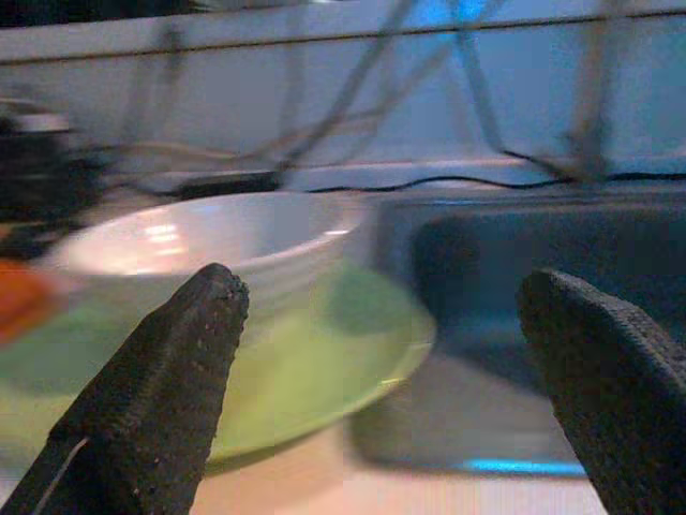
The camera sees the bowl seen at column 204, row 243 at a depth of 29.7 cm.
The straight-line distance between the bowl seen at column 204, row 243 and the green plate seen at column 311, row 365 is 12.4 cm.
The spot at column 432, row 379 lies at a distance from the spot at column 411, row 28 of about 44.1 cm.
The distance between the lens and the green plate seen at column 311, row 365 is 22.8 cm.
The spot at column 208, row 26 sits 54.0 cm from the camera.
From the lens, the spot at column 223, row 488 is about 17.5 cm away.
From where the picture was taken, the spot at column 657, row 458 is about 6.1 cm away.
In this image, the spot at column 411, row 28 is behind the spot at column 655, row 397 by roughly 45.2 cm.
